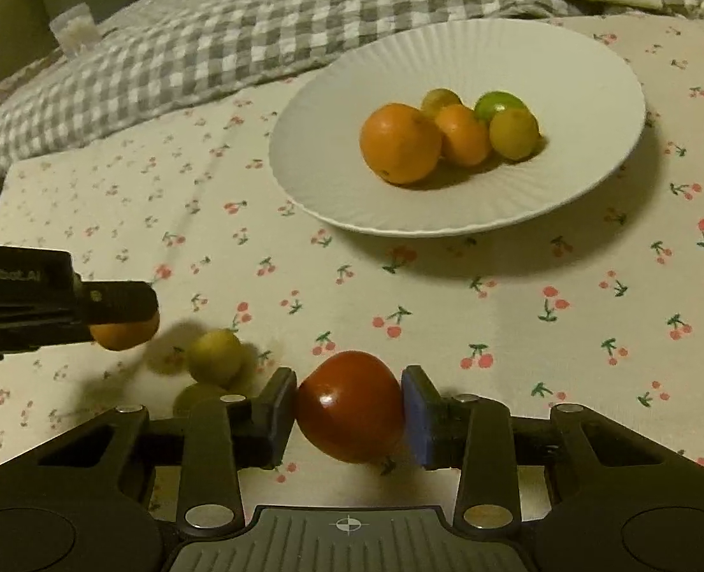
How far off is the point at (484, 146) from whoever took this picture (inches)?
9.3 inches
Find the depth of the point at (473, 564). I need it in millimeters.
49 millimeters
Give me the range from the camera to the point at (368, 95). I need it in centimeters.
29.9 centimeters
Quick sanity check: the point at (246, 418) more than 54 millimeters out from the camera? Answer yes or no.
Yes
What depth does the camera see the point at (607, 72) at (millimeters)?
221 millimeters
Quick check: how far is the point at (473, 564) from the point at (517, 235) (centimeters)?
18.9 centimeters
